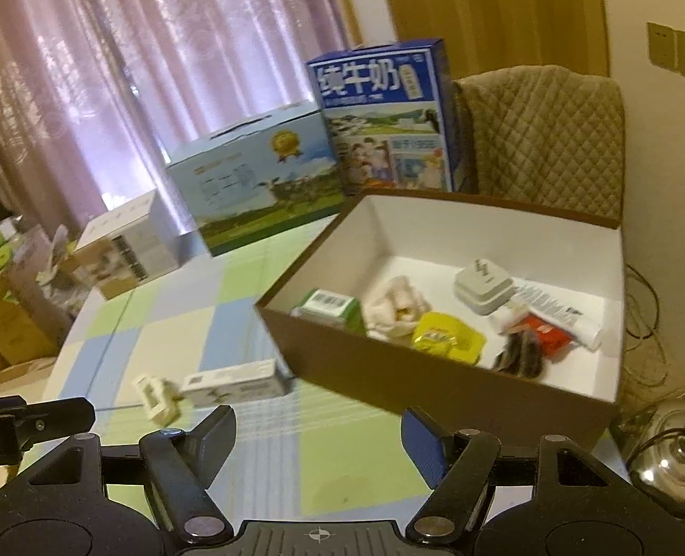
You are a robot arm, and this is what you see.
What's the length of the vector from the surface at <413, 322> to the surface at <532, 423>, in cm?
about 20.2 cm
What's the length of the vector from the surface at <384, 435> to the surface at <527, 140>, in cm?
about 64.2 cm
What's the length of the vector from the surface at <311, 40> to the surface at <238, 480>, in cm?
about 143.3 cm
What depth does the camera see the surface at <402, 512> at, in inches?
about 12.0 in
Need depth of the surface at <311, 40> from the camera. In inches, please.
about 50.2 in
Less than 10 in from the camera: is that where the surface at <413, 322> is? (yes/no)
no
